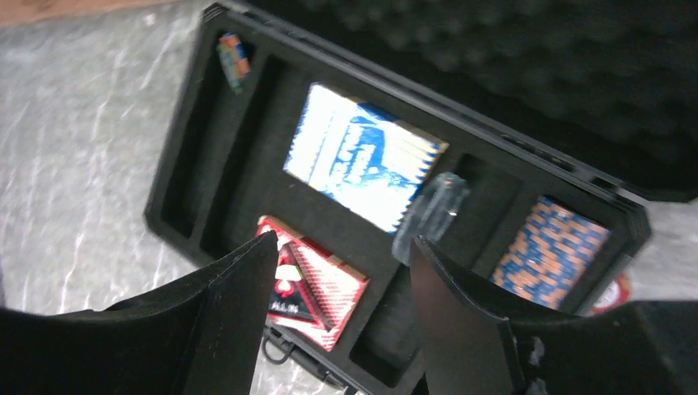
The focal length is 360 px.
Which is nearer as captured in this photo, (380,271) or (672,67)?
(672,67)

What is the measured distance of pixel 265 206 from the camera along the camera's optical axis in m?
0.274

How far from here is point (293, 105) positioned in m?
0.278

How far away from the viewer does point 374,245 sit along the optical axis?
0.807 feet

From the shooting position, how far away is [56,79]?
1.398ft

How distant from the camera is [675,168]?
0.176 m

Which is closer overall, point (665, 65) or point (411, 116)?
point (665, 65)

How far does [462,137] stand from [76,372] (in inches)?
8.17

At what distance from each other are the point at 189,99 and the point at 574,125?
277mm

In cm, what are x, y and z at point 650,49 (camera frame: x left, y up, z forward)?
(-12.5, 6.2, 15.0)

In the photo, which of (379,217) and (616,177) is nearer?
(616,177)

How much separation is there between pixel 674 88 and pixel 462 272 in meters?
0.145

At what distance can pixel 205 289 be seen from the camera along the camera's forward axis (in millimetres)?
85

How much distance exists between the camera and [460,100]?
0.210 metres

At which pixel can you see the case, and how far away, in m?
(343, 243), 0.254 m

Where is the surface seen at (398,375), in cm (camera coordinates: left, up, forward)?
(-3.2, -13.4, 26.4)

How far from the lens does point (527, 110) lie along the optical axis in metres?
0.203
